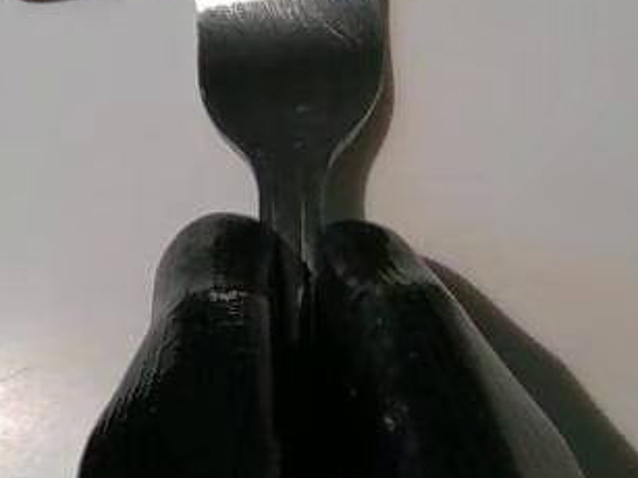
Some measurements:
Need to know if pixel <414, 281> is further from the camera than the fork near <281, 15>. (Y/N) N
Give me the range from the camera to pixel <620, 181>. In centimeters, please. About 10.2 centimeters
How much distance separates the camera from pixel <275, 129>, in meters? About 0.113 meters
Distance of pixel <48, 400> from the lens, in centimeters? About 10.2 centimeters
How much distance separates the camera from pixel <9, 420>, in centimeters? About 10.3 centimeters
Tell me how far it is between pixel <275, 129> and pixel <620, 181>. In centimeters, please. About 4.3 centimeters
